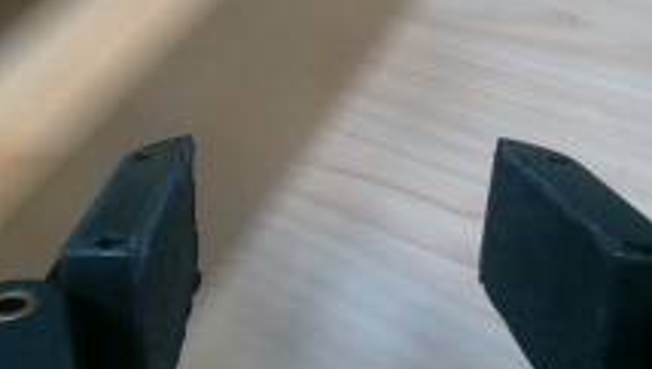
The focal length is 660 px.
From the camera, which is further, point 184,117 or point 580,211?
point 184,117

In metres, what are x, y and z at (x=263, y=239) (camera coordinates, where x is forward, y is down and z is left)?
(0.194, 0.016, 0.019)

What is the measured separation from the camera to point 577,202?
0.082 meters

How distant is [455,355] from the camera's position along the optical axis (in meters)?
0.173

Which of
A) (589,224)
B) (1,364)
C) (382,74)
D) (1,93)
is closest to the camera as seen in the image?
(1,364)

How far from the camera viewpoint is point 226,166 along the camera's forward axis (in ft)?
0.548

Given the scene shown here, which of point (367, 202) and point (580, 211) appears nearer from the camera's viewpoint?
point (580, 211)

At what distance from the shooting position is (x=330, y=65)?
202mm

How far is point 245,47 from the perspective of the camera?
153 mm

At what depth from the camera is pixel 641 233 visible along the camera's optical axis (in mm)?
77

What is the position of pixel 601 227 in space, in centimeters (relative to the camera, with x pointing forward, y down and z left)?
(7.7, 0.5, -3.1)

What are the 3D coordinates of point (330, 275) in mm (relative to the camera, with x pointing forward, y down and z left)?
(187, 25, -1)

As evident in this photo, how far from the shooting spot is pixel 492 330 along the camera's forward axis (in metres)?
0.176

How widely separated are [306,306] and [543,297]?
4.02 inches

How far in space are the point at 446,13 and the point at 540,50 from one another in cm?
3.7

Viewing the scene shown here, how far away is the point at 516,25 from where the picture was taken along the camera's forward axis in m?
0.243

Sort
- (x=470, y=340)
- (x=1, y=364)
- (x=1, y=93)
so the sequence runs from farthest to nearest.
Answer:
(x=470, y=340) > (x=1, y=93) > (x=1, y=364)

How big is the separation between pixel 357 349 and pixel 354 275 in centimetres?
2.1

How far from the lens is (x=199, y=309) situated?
18.1 centimetres

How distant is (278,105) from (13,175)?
0.088 meters

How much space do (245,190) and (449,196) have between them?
0.062m

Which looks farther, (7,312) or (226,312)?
(226,312)
